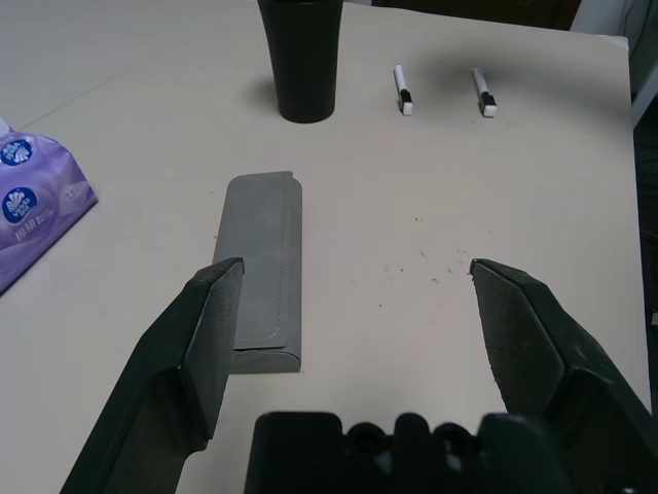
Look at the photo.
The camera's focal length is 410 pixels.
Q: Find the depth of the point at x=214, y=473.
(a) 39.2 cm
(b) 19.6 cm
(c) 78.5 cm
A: b
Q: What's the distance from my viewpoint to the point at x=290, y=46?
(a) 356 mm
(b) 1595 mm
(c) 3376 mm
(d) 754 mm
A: a
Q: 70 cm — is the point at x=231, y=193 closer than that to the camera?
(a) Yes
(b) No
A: a
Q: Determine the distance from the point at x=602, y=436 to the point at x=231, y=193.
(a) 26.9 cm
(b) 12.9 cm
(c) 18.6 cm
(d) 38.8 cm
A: a
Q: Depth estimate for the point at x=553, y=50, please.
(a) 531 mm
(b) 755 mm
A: a
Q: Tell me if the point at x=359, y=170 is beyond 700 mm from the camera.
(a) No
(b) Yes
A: a
